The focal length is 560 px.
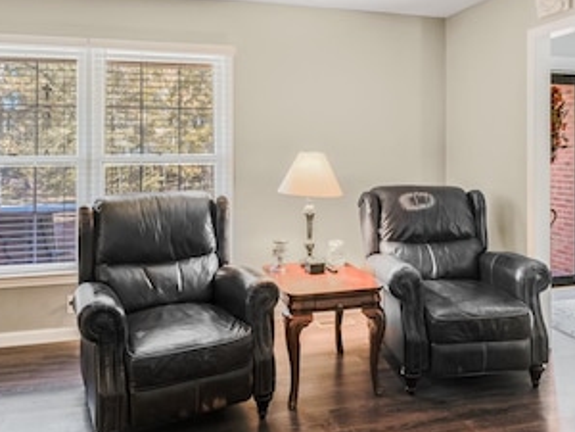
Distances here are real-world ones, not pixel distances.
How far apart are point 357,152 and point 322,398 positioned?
6.68ft

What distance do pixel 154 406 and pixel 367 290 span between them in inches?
46.1

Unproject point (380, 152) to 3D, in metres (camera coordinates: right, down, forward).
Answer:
(0.77, -0.53, 4.51)

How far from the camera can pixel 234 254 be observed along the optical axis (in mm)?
4255

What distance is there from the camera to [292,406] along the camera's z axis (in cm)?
295

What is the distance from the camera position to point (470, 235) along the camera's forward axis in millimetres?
3715

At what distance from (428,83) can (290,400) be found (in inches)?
111

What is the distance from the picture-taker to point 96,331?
8.00ft

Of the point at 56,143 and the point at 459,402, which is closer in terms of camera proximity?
the point at 459,402

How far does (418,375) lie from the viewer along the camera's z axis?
3039 millimetres

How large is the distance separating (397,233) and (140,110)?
201cm

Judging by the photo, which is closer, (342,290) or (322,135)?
(342,290)

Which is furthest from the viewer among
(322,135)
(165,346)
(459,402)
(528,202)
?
(322,135)

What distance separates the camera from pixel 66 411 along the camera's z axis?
2.97 metres

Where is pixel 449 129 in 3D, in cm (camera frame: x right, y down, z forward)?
(137, -73, 458)

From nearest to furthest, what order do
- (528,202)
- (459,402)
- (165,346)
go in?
(165,346)
(459,402)
(528,202)

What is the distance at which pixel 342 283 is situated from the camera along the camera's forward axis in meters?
3.08

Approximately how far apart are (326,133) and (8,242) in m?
2.38

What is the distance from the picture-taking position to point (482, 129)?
415 centimetres

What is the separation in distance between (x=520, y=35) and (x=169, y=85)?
251 centimetres

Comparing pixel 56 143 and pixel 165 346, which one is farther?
pixel 56 143

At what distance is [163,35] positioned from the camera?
395 cm

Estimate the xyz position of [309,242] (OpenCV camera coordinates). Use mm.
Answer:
(139, 148, 3434)
